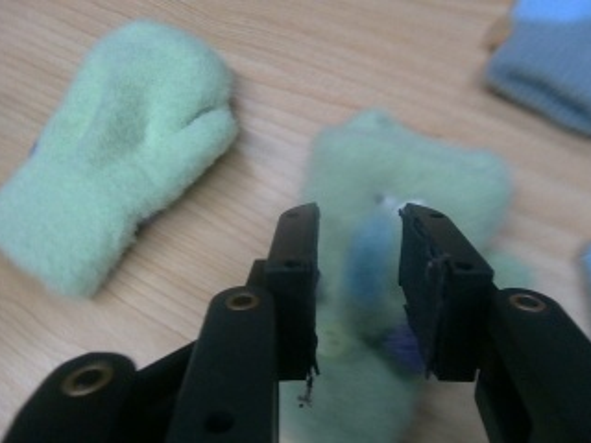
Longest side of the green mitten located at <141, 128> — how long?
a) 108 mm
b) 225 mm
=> a
